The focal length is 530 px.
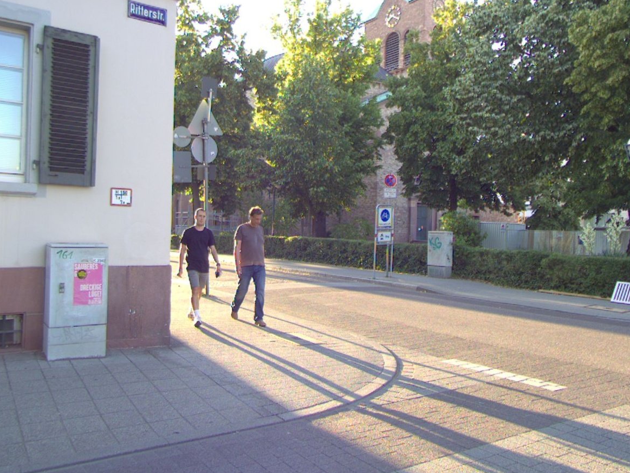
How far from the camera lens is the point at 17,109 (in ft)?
18.0

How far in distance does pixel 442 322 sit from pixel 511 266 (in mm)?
7778

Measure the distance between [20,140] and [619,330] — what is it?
8.88 metres

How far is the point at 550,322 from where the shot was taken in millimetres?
9010

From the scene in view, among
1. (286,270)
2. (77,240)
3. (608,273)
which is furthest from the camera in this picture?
(286,270)

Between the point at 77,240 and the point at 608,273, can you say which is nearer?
the point at 77,240

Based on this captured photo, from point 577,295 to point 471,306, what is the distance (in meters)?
4.18

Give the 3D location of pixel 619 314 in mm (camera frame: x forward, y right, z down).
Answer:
(11086, 5973, 1474)

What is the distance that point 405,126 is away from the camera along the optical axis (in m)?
41.3

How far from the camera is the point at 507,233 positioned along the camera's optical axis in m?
50.2

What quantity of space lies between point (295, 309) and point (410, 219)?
5663 centimetres

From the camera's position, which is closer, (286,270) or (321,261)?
(286,270)

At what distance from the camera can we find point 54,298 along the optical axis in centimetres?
529

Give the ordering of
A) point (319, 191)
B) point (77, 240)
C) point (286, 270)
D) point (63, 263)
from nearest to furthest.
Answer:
point (63, 263), point (77, 240), point (286, 270), point (319, 191)

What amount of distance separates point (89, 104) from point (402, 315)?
6253mm

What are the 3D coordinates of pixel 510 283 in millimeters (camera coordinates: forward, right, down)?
(15379, 5408, 1256)

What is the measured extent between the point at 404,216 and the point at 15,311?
201 feet

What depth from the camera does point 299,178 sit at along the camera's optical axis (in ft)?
81.4

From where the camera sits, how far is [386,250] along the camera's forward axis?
19.7 m

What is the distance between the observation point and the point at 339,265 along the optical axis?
788 inches

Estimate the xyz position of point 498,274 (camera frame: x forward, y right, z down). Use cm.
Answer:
(1606, 531, 105)

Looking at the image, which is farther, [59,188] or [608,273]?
[608,273]

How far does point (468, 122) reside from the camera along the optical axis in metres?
17.7
